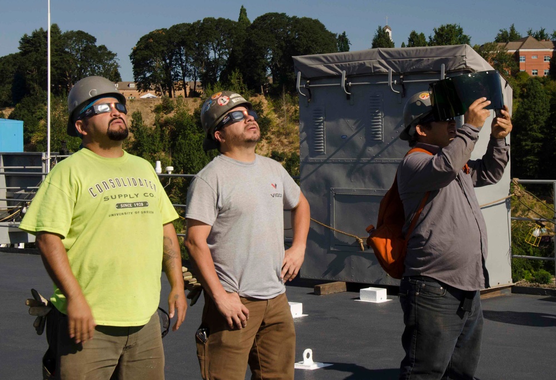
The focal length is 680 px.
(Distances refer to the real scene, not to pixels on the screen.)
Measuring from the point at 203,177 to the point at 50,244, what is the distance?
29.3 inches

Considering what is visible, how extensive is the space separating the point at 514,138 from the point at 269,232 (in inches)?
2306

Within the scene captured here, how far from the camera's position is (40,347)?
5.24 meters

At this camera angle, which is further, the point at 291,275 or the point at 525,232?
the point at 525,232

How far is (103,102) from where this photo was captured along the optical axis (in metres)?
2.86

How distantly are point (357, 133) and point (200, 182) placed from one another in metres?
4.63

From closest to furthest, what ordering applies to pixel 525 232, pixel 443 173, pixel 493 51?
pixel 443 173
pixel 525 232
pixel 493 51

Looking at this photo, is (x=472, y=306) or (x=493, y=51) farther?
(x=493, y=51)

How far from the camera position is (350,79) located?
751 cm

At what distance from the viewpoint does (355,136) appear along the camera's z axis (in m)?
7.45

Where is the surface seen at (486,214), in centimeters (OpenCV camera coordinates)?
(219, 26, 718)

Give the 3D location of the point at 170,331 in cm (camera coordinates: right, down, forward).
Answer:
(-89, 118, 569)

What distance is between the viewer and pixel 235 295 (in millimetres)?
2953

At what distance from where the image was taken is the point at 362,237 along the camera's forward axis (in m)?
7.32

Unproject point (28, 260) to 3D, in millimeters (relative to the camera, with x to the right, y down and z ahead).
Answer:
(-3628, 1025, 9914)

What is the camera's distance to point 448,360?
2.85 m

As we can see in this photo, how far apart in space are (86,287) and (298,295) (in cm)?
479

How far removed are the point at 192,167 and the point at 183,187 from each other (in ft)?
19.9

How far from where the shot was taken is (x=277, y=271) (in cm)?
312

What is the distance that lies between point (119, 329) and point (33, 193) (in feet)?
45.5

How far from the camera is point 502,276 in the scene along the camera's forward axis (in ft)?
24.1

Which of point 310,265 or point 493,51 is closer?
point 310,265

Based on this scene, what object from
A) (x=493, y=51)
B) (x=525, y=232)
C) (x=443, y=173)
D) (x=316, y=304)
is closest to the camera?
(x=443, y=173)
